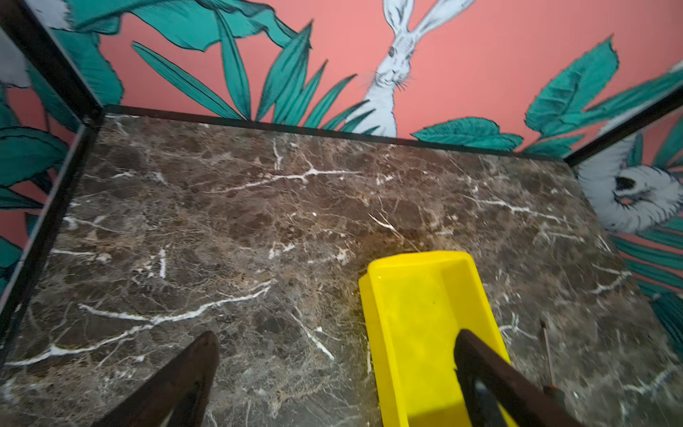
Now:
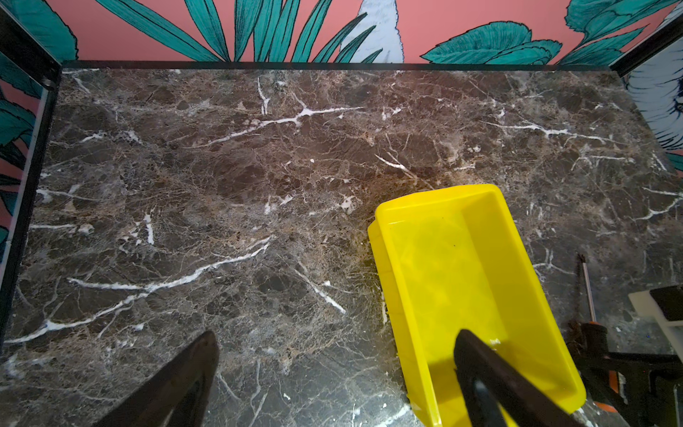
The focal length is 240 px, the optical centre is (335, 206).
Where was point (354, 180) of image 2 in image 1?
[349, 235]
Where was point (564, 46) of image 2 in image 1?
[525, 139]
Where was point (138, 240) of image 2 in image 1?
[150, 273]
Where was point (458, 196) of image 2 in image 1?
[438, 260]
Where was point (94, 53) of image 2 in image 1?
[135, 102]
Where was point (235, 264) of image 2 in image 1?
[237, 304]
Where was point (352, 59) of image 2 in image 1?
[354, 130]
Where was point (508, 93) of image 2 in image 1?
[481, 173]
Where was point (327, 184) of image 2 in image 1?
[325, 236]
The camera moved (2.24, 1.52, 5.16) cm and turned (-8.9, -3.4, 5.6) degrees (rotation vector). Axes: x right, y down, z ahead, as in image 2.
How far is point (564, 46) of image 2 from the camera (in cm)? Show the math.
In image 1: (525, 139)
Lens distortion: small, but non-square pixels can throw off triangulation
Estimated depth ≈ 53.4 cm
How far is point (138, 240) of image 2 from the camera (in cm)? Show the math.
In image 1: (150, 273)
Lens distortion: small
With the camera's turn undone = (150, 273) rotated by (8.9, 3.4, -5.6) degrees = (183, 248)
Disparity in x = 183 - 138 = 45 px
Pixels from centre = 183 - 335 = -152 px
Depth = (focal length × move right - pixels from centre × move ahead) / disparity = (240 × 2.24 - (-152) × 5.16) / 45 = (537.6 - (-784.32)) / 45 = 1321.92 / 45 = 29.4 cm
